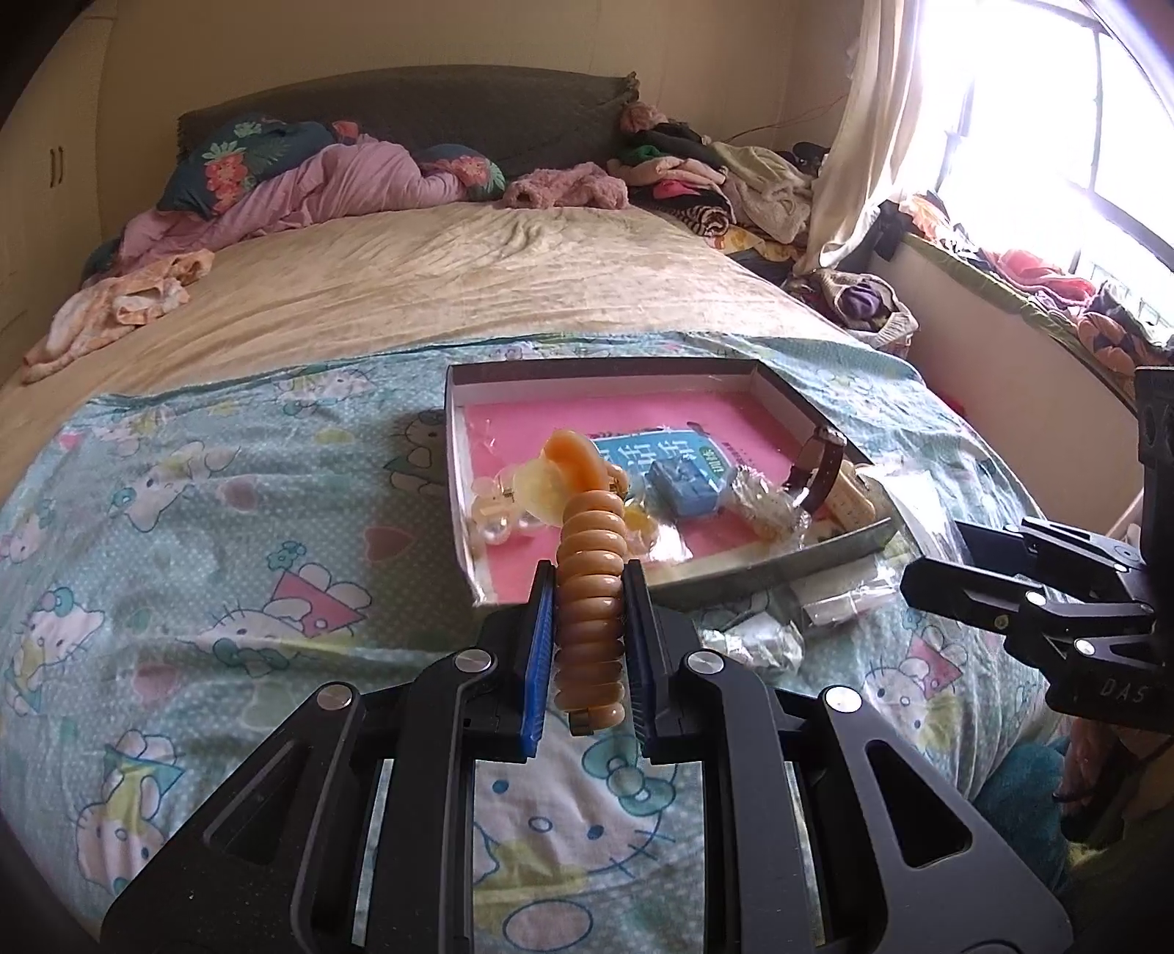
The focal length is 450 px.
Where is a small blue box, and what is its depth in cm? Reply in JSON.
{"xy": [679, 478], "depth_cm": 27.9}
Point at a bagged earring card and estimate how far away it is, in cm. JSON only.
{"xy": [706, 439], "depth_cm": 35.9}
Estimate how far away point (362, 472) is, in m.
0.28
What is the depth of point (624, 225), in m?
1.12
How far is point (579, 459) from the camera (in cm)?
12.6
